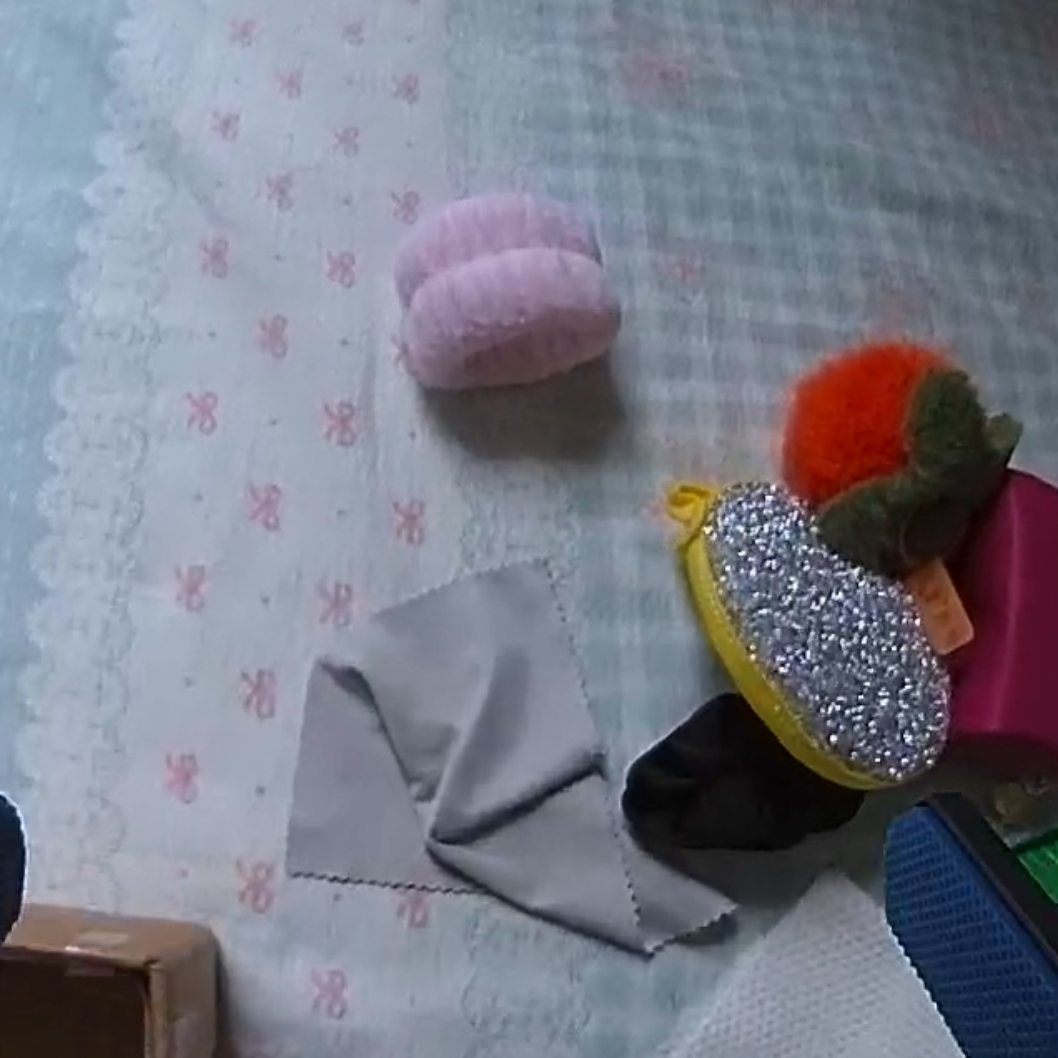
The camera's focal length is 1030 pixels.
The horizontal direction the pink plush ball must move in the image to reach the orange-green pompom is right.
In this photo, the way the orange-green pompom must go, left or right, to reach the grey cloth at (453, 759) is left.
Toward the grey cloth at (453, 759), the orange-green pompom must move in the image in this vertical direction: down.
